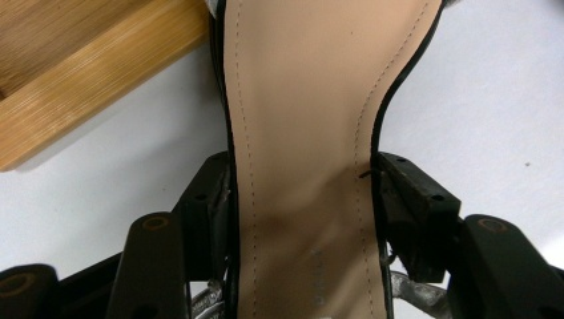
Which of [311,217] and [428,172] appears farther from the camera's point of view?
[428,172]

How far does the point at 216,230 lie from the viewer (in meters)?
0.071

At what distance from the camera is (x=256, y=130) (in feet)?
0.274

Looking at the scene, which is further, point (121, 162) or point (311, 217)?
point (121, 162)

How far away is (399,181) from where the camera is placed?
8.1 centimetres

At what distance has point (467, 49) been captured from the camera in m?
0.134

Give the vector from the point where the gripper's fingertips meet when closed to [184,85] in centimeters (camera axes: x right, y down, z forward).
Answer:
(-5.2, -3.4, 1.2)

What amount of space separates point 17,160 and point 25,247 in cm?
4.2

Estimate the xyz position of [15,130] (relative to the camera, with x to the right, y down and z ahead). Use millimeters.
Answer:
(-103, -11, 111)

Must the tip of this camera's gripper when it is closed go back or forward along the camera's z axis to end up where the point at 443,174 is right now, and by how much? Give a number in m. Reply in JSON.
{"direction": "forward", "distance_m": 0.030}

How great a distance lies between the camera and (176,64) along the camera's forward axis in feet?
0.402

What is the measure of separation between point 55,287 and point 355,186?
2.94 inches

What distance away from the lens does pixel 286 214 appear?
3.29 inches

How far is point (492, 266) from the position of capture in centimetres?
5.4

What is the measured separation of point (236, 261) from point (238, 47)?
6.1 cm

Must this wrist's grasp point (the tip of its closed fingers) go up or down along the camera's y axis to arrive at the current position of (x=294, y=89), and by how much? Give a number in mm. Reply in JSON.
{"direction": "up", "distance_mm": 22}

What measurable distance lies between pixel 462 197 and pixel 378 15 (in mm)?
107

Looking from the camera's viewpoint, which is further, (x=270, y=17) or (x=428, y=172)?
(x=428, y=172)

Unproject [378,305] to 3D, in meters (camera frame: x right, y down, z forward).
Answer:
(0.027, 0.041, 0.082)

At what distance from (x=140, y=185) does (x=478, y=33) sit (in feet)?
0.556

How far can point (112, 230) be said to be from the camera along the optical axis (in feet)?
0.426

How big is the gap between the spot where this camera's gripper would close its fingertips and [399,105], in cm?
5.7

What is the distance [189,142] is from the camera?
0.128 meters

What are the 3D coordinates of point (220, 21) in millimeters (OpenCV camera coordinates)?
(-18, -39, 82)

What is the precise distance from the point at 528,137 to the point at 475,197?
0.039 metres
